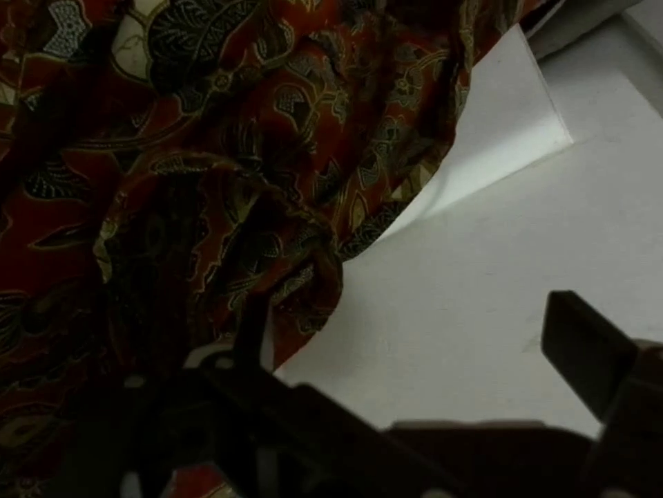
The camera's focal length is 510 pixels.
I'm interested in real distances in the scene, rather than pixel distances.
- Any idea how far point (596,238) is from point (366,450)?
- around 44.2cm
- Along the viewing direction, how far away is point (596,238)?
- around 45.7cm
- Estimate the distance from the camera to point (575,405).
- around 38.8cm
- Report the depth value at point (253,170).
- around 22.1cm
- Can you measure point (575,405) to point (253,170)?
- around 31.3cm
